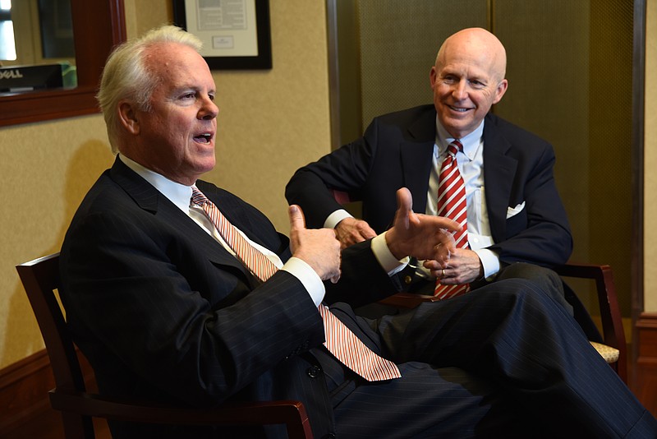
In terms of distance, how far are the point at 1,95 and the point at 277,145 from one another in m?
1.45

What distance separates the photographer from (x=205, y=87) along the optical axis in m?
1.98

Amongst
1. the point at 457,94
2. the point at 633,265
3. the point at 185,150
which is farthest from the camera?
the point at 633,265

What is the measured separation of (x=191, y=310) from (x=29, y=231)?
1.94 m

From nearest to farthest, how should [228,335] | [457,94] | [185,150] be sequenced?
[228,335] < [185,150] < [457,94]

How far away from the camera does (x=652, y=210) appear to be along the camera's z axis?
12.1 feet

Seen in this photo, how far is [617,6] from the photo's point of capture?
146 inches

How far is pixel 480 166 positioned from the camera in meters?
2.87

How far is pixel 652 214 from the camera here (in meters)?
3.68

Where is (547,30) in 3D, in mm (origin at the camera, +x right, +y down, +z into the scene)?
(1045, -900, 3848)

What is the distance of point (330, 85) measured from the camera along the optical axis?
13.3 ft

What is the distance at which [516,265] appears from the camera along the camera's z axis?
2.52m

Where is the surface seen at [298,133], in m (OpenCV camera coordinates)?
(-0.15, -0.44, 4.14)

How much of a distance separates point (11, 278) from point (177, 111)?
166cm

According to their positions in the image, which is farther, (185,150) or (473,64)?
(473,64)

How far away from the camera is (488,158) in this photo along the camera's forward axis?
9.28 feet

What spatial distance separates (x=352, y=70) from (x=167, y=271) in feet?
8.52

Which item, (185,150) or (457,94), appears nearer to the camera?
(185,150)

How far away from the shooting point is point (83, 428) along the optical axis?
177 centimetres

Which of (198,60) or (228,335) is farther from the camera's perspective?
(198,60)

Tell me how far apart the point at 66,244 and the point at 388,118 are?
158cm

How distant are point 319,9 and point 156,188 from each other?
91.0 inches

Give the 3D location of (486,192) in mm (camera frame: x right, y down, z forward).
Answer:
(545, -92, 2777)
